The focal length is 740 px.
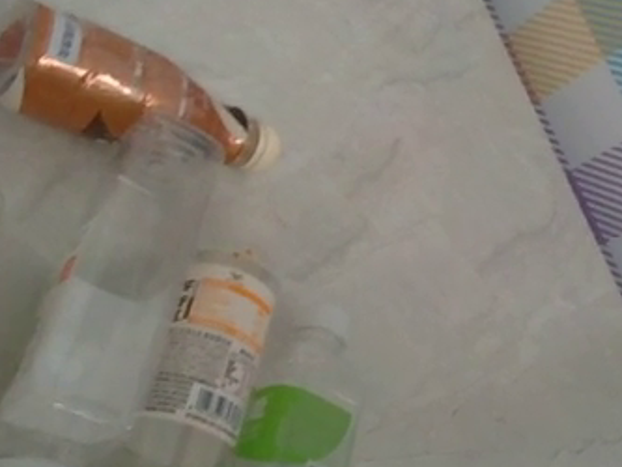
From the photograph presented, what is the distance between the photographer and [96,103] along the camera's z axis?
1.238 feet

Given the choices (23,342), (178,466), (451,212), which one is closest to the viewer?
(178,466)

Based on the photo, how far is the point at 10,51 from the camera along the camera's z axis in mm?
368

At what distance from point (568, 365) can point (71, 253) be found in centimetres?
43.9

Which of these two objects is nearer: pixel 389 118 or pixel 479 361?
pixel 479 361

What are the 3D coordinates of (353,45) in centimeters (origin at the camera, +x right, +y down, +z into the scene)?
(3.7, -15.6, 61.2)

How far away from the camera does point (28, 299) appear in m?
0.367

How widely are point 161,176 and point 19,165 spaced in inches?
3.16

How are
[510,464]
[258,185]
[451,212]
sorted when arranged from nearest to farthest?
[258,185], [510,464], [451,212]

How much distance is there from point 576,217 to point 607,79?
0.154m

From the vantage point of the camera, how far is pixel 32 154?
40.0 cm

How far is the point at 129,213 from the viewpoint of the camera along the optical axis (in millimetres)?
346

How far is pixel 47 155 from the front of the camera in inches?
15.91

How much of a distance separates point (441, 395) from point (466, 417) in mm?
26

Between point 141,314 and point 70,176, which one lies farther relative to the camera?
point 70,176

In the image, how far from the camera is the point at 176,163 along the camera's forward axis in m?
0.378

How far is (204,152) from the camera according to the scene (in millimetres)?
389

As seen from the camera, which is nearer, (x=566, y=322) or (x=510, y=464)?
(x=510, y=464)

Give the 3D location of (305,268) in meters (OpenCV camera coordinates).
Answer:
(-0.003, 0.022, 0.480)

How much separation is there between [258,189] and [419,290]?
143 millimetres

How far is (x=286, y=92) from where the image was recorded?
0.537 m

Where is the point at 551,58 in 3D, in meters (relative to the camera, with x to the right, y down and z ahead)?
(0.266, -0.193, 0.788)

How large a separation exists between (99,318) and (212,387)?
0.058m
